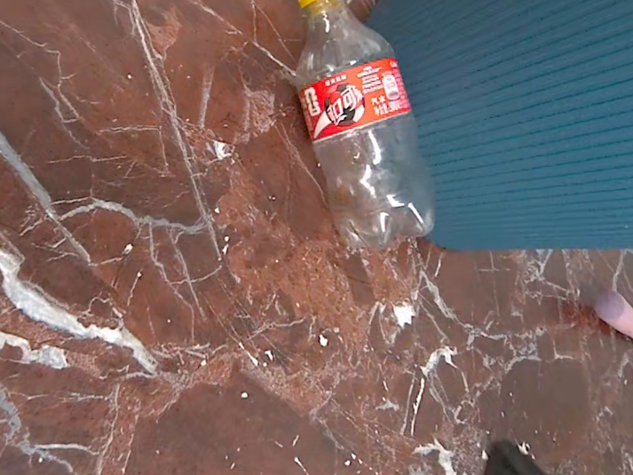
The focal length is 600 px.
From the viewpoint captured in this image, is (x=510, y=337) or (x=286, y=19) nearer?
(x=286, y=19)

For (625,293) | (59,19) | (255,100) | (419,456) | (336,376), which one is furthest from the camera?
(625,293)

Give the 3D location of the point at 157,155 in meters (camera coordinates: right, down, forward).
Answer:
(-0.084, -0.041, 0.304)

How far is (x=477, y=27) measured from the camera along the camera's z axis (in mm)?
351

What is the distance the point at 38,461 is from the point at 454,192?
27.6 cm

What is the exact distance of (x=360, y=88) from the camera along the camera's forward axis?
0.340m

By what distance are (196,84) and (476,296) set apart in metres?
0.277

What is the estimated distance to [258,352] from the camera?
339mm

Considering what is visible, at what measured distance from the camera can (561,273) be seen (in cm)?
59.5

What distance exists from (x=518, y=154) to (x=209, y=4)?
0.193 meters

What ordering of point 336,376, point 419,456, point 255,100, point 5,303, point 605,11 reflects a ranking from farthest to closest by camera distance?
point 419,456
point 336,376
point 255,100
point 605,11
point 5,303

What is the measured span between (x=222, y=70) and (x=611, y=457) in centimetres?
48.4

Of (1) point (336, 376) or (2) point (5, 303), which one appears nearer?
(2) point (5, 303)

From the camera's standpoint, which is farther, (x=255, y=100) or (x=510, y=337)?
(x=510, y=337)

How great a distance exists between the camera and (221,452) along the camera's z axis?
1.040 ft

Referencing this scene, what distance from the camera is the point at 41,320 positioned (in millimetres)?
255

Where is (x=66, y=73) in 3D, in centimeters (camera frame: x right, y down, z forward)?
(-12.3, -7.5, 27.0)

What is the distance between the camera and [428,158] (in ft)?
1.292

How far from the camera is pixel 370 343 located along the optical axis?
15.89 inches

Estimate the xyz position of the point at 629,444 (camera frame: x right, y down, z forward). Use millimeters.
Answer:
(278, 169, 638)

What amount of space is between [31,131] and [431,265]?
29.8 cm

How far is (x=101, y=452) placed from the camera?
0.271 m

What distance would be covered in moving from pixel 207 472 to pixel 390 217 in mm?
159
